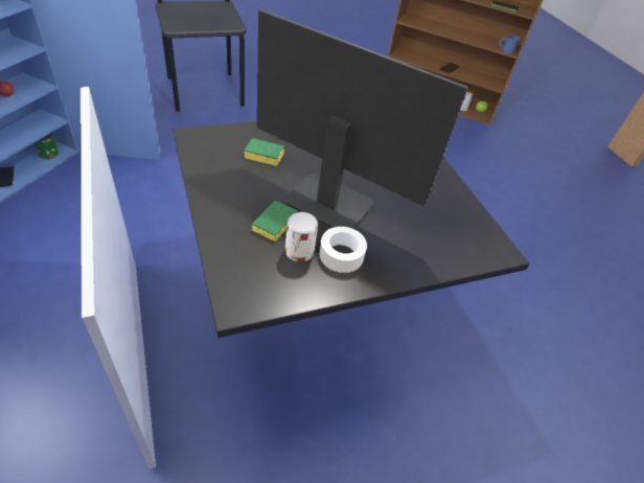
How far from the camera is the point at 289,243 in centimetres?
117.1

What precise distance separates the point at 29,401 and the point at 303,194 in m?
1.11

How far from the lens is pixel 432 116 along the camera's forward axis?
103.6 cm

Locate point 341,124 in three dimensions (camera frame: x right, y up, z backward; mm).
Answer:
(47, 283, -1150)

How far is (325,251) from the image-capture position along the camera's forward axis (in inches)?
46.32

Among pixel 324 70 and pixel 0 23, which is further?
pixel 0 23

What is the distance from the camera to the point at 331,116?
1.17 metres

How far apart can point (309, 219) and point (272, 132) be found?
320 millimetres

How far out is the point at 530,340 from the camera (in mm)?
1914

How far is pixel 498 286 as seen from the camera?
82.32 inches

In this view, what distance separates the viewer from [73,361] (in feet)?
5.37

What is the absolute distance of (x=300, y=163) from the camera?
4.867ft

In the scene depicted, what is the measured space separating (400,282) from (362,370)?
0.66 meters

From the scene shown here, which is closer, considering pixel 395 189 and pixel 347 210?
pixel 395 189

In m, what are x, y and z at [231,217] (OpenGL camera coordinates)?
(-0.245, 0.064, -1.285)

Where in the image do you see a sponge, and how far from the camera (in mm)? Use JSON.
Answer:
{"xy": [263, 152], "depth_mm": 1451}

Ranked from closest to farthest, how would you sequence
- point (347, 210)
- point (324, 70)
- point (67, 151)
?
1. point (324, 70)
2. point (347, 210)
3. point (67, 151)

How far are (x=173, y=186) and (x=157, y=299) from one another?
675 millimetres

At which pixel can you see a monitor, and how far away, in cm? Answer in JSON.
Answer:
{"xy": [351, 117], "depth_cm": 115.1}
